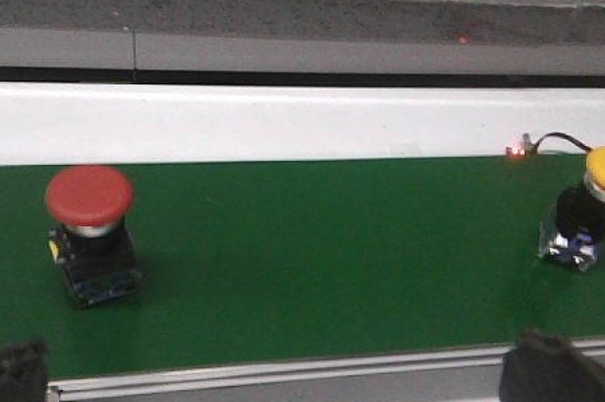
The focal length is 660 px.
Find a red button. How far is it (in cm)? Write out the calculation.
Position in the image: (87, 194)
Edges: (46, 195), (132, 195)
Size in the image = 132 - 46 = 86 px
True size: about 3.8 cm
Distance = focal length * true size / size in the image = 660 * 3.8 / 86 = 29.2 cm
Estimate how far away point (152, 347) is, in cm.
33.7
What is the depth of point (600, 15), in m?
0.568
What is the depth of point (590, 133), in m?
0.599
